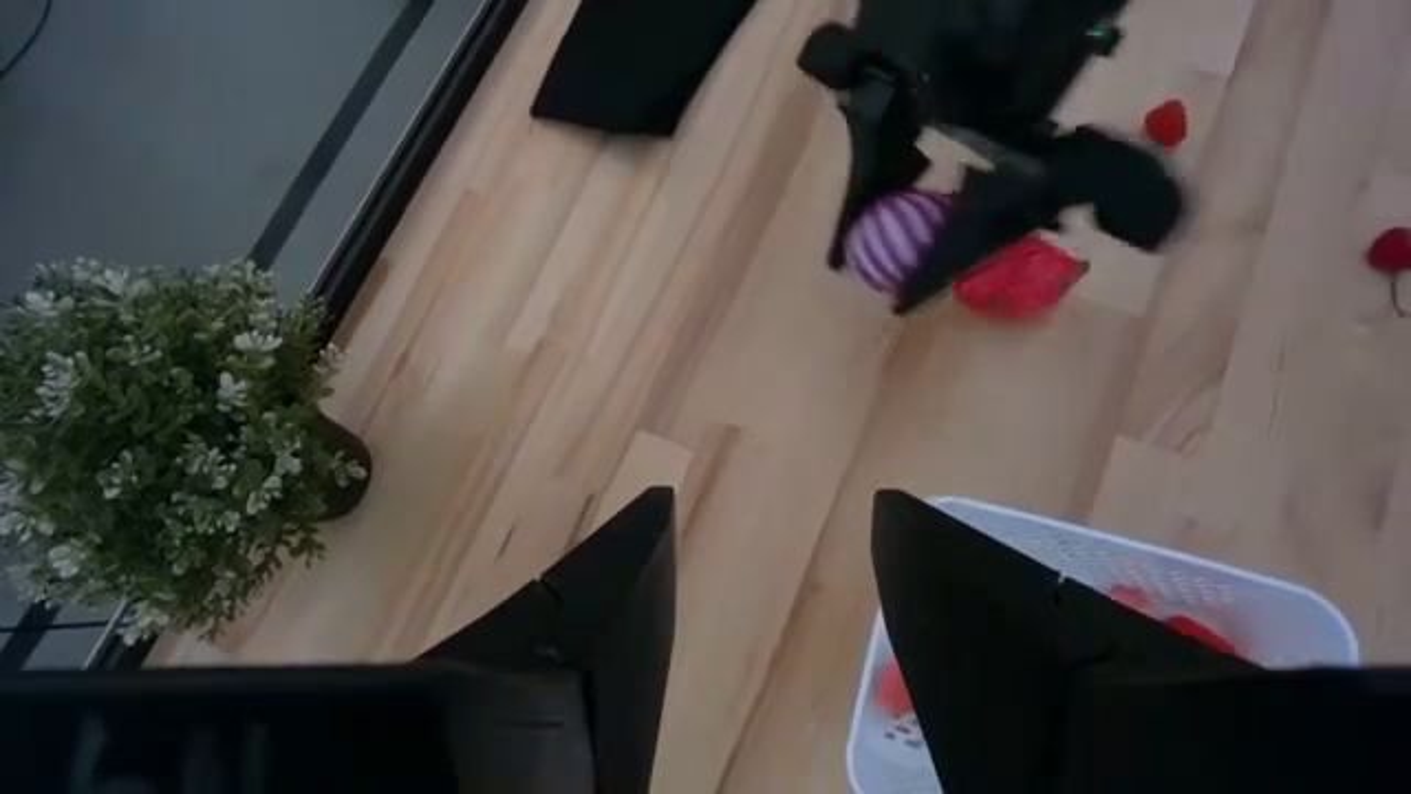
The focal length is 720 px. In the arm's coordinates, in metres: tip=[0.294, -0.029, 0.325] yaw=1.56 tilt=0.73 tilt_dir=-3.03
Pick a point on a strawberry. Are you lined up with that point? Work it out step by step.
Strawberry: pixel (1017, 285)
Spot straight below the gripper: (795, 641)
Offset right in the picture ≈ 0.140 m
Offset up in the picture ≈ 0.195 m
Picture right, in the arm's axes = (cos(yaw), sin(yaw)) = (cos(1.56), sin(1.56)) = (0.011, 1.000)
Picture up, in the arm's axes = (-sin(yaw), cos(yaw)) = (-1.000, 0.011)
Move = offset right * picture right + offset up * picture up = 0.140 * (0.011, 1.000) + 0.195 * (-1.000, 0.011) = (-0.193, 0.142) m
Goal = tip + move = (0.294, -0.029) + (-0.193, 0.142) = (0.101, 0.113) m
Distance to move = sqrt((-0.193)^2 + 0.142^2) = 0.240 m
Lined up (within 0.02 m)? 0.240 >= 0.02, so no
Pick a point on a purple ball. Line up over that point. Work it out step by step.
Purple ball: pixel (898, 223)
Spot straight below the gripper: (795, 641)
Offset right in the picture ≈ 0.057 m
Offset up in the picture ≈ 0.177 m
Picture right, in the arm's axes = (cos(yaw), sin(yaw)) = (cos(1.56), sin(1.56)) = (0.011, 1.000)
Picture up, in the arm's axes = (-sin(yaw), cos(yaw)) = (-1.000, 0.011)
Move = offset right * picture right + offset up * picture up = 0.057 * (0.011, 1.000) + 0.177 * (-1.000, 0.011) = (-0.176, 0.059) m
Goal = tip + move = (0.294, -0.029) + (-0.176, 0.059) = (0.118, 0.030) m
Distance to move = sqrt((-0.176)^2 + 0.059^2) = 0.186 m
Lined up before the move (within 0.02 m)? 0.186 >= 0.02, so no
